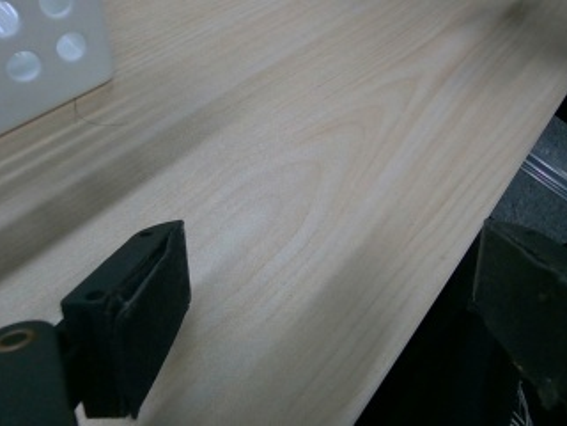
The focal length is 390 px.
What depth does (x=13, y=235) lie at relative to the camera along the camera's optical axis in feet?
0.372

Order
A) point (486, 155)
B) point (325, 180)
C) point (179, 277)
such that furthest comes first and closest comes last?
point (486, 155) → point (325, 180) → point (179, 277)

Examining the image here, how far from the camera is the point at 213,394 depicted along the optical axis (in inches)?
3.99

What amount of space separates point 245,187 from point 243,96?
0.142 feet

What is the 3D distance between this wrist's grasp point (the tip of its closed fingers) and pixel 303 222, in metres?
0.021

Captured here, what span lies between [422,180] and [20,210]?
138mm

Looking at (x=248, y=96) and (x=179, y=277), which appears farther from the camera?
(x=248, y=96)

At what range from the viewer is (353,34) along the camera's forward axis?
0.189 meters

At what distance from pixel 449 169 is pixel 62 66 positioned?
0.475ft

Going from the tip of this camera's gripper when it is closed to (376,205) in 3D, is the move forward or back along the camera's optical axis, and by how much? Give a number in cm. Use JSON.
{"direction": "forward", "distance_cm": 2.8}

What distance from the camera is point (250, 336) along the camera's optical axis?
110 mm

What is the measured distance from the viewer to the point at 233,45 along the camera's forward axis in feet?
0.556

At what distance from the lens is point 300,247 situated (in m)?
0.127

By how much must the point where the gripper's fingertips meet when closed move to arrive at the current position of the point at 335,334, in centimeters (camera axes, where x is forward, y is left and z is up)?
(0.2, 0.0, -2.9)

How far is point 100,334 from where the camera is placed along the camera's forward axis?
2.45 inches

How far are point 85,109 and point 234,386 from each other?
0.350ft

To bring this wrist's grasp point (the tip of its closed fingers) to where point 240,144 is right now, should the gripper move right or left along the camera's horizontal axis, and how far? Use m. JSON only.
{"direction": "left", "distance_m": 0.031}

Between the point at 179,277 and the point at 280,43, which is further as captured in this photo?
the point at 280,43

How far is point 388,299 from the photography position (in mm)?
123

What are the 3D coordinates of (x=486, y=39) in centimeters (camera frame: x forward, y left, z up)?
(20.9, -11.4, 9.7)

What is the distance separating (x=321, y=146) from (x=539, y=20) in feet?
0.630

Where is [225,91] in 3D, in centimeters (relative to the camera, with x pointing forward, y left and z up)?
(15.5, 2.3, 4.9)

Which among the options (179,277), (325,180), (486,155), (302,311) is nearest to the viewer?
(179,277)

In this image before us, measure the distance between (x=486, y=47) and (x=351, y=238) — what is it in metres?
0.153

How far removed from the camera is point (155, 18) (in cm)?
16.9

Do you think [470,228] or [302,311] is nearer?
[302,311]

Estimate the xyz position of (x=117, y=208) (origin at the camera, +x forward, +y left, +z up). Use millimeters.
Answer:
(123, 52, 1)
